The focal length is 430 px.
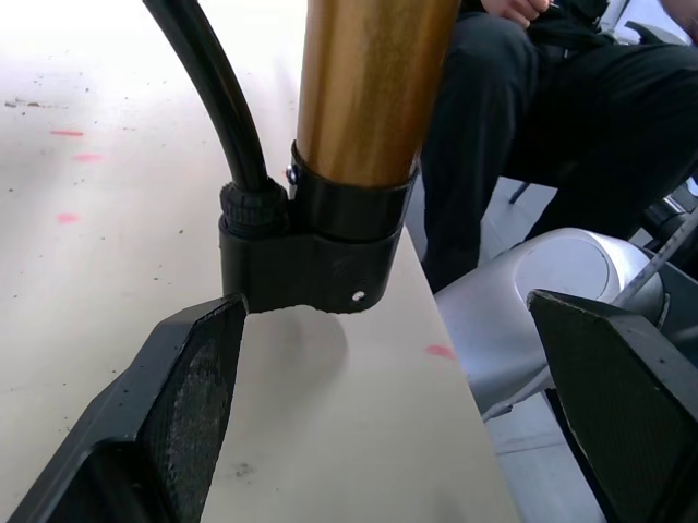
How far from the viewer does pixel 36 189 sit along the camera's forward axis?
150 mm

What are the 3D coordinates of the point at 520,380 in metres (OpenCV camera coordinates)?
(0.116, 0.080, 0.291)

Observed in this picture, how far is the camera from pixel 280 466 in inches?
3.96

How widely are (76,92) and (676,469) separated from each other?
0.806ft

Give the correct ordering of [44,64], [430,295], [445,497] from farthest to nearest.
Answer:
[44,64] > [430,295] > [445,497]

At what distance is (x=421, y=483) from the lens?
10.5 cm

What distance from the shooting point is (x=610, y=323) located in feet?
0.246

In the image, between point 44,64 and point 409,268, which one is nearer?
point 409,268

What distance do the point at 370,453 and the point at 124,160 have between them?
144 mm

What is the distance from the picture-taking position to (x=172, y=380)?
0.206 ft

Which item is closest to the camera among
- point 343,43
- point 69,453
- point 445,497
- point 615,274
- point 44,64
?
point 69,453

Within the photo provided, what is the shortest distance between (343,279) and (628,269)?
0.241 m

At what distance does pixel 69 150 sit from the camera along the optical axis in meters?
0.168

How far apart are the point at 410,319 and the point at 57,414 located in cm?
9.9

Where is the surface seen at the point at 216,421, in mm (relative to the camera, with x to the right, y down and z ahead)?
(-25, 29, 80)

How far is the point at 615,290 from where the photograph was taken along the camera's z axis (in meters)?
0.262

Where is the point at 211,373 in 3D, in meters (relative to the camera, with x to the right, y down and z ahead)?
(-0.025, 0.020, 0.077)

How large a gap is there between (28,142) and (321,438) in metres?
0.162

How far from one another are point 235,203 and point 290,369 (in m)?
0.051

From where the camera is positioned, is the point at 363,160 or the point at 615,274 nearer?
the point at 363,160

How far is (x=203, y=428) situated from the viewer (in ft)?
0.238

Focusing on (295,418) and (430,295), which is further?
(430,295)

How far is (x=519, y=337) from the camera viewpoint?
28.8 centimetres
